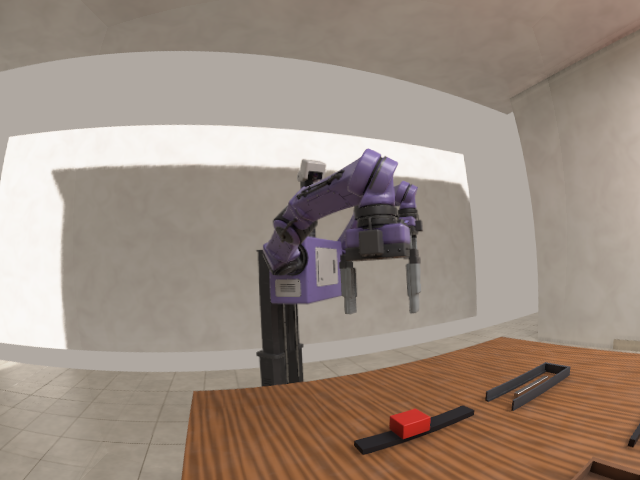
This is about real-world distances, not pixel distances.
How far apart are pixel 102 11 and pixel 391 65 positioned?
3.230m

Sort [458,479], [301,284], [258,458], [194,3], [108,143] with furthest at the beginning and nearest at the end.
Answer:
[108,143]
[194,3]
[301,284]
[258,458]
[458,479]

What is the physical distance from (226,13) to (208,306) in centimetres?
381.5

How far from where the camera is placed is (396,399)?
0.672 meters

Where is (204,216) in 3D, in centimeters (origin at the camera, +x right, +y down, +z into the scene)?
(-174.0, -35.4, 451.6)

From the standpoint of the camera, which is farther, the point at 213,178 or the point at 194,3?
the point at 213,178

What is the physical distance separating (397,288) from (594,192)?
360.9 cm

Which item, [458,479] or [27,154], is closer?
[458,479]

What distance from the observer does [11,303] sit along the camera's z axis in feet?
10.705

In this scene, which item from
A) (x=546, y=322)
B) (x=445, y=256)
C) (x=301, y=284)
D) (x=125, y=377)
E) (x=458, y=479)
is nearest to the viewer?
(x=458, y=479)

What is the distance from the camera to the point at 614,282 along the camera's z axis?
8.042 feet

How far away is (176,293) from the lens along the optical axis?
4262 mm

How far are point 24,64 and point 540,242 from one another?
22.684 feet

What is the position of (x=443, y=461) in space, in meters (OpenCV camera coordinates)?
(0.197, 0.354, 0.389)

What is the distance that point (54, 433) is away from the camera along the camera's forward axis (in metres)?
1.375

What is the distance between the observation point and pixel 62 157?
3.796 meters

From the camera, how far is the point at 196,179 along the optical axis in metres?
4.526

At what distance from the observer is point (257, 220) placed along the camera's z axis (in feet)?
15.658

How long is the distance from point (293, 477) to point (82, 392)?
3129 mm

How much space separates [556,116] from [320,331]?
15.572 ft

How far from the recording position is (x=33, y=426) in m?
1.351

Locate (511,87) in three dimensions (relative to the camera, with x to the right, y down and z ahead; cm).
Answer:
(271.7, -216.4, 352.4)

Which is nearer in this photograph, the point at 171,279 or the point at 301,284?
the point at 301,284
